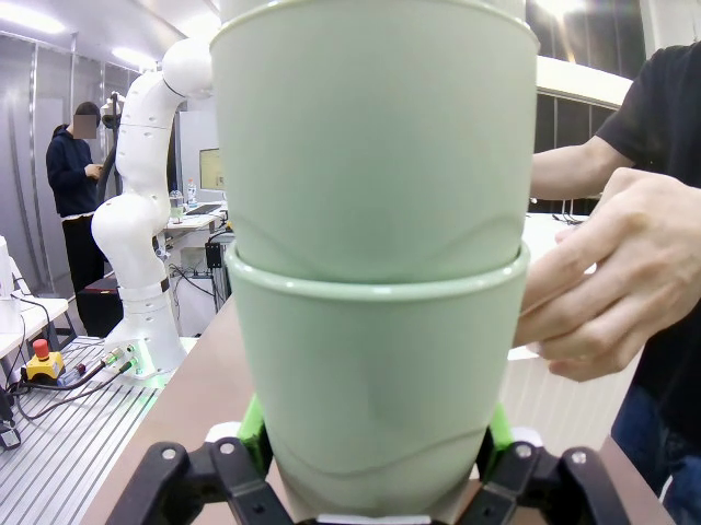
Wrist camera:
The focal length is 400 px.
Operator: Does the slatted metal platform at x=78, y=438 appear closer to the camera than the red-and-yellow stop button at x=44, y=362 in this picture? Write 1 for yes and 0 for no.
Robot: 1
Operator: Does the spot at pixel x=446, y=210 appear closer to the camera than the spot at pixel x=173, y=322 in this picture? Write 1 for yes and 0 for no.
Robot: 1
Operator: Does the spot at pixel x=595, y=247 appear closer to the camera than the spot at pixel x=484, y=207 in this picture? Write 1 for yes and 0 for no.
Robot: 0
Operator: Does the spot at pixel x=207, y=311 appear closer to the camera than the spot at pixel x=195, y=158 in this picture? Write 1 for yes and 0 for no.
Robot: 1
